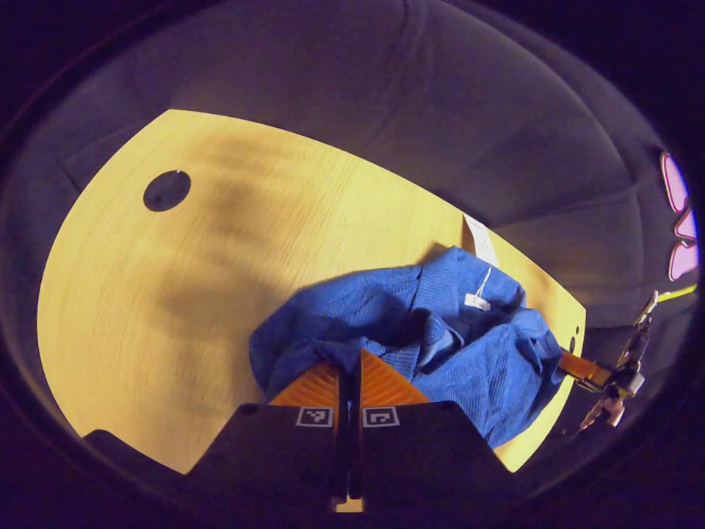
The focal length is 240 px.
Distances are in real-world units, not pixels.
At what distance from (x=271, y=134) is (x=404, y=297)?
0.278 meters

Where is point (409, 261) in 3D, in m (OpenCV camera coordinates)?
(0.065, -0.004, 0.263)

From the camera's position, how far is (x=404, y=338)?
22.2cm

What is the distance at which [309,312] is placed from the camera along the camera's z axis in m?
0.201

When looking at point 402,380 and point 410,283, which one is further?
point 410,283

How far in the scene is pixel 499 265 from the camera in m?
0.326

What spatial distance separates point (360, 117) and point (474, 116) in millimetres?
117

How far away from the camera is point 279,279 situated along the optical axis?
0.209m

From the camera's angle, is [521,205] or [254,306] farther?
[521,205]

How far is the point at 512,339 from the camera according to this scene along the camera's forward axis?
22.9 centimetres

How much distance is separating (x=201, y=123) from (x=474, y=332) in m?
0.481

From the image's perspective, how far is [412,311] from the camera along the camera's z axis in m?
0.234

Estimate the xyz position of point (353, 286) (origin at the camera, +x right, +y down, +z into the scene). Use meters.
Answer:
(0.001, 0.023, 0.221)

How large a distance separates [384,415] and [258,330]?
0.146m

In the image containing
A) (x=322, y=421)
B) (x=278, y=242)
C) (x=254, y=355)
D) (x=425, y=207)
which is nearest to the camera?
(x=322, y=421)

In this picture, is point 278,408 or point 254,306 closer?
point 278,408

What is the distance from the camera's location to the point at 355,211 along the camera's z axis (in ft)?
0.846

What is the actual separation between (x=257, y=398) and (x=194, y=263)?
0.499ft

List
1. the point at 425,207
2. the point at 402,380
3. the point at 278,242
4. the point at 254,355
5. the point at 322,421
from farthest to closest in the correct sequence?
1. the point at 425,207
2. the point at 278,242
3. the point at 254,355
4. the point at 402,380
5. the point at 322,421

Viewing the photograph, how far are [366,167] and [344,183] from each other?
4.6cm

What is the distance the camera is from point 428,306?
0.242m

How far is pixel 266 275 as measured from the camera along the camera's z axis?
0.205 meters

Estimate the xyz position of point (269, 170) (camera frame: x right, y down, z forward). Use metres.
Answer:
(-0.093, -0.121, 0.236)
